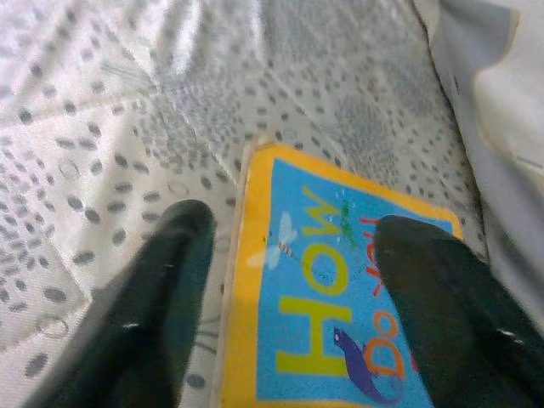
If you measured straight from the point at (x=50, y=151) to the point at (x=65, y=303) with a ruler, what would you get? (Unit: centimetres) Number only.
8.1

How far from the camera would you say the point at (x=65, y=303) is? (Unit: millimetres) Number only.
149

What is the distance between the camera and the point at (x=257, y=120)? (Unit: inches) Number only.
9.9

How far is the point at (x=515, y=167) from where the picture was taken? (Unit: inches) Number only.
10.8

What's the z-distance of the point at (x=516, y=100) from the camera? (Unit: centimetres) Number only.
28.8

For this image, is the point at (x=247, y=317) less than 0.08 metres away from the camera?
No

